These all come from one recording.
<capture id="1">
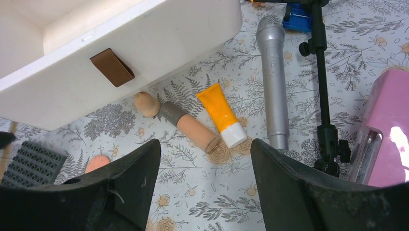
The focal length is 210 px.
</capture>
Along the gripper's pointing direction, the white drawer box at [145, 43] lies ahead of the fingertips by 0.09m.
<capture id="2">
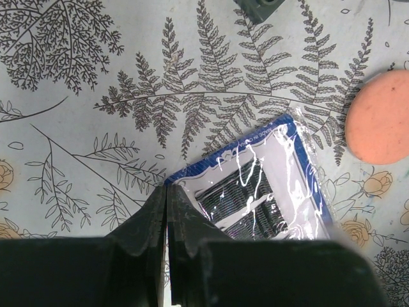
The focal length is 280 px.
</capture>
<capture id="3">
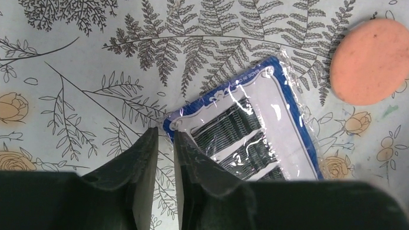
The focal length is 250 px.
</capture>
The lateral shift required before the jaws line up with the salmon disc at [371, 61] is 0.12m to the right.
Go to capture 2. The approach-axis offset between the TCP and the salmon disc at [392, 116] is 0.03m.
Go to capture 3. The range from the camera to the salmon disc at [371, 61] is 0.15m.
